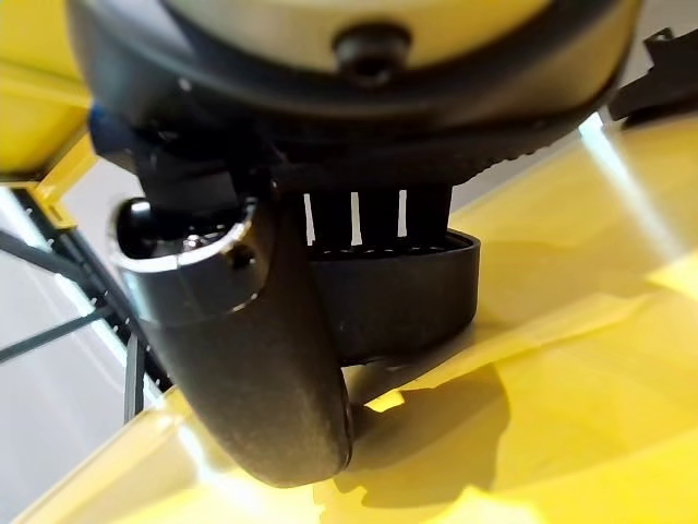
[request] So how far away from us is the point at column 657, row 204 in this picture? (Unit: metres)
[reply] 0.147 metres.
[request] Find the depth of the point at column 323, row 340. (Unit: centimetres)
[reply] 7.2 centimetres.
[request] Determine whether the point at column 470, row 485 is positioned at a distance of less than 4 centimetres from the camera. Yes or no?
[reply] No.
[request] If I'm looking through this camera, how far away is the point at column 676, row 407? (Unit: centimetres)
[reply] 6.7 centimetres.
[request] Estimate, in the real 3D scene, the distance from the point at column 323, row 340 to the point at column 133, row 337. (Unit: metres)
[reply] 0.609 metres.
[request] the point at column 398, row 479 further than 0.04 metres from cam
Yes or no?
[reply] Yes.
